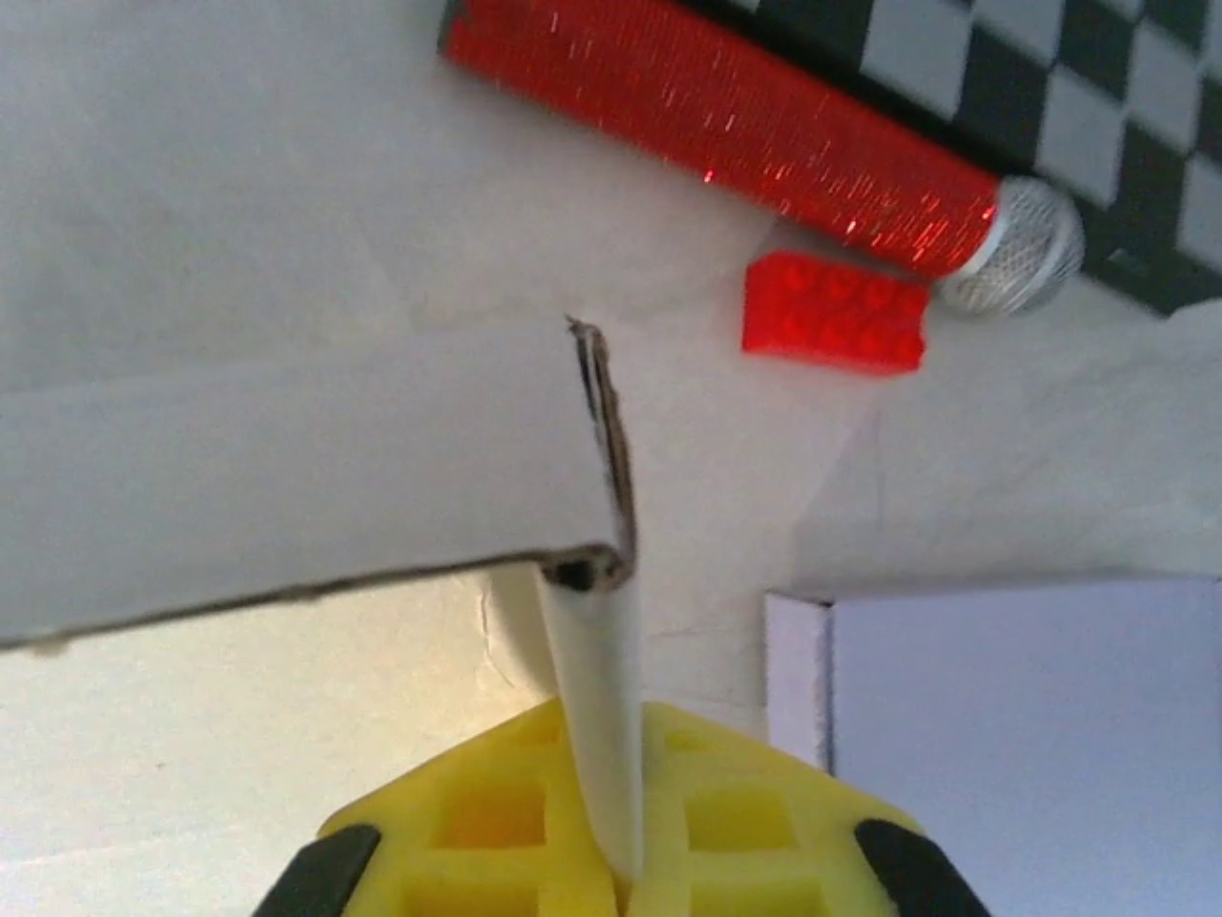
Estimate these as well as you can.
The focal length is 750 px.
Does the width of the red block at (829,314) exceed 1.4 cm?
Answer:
Yep
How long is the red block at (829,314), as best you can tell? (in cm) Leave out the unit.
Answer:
6.3
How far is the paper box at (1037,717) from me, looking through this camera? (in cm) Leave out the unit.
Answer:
26.1
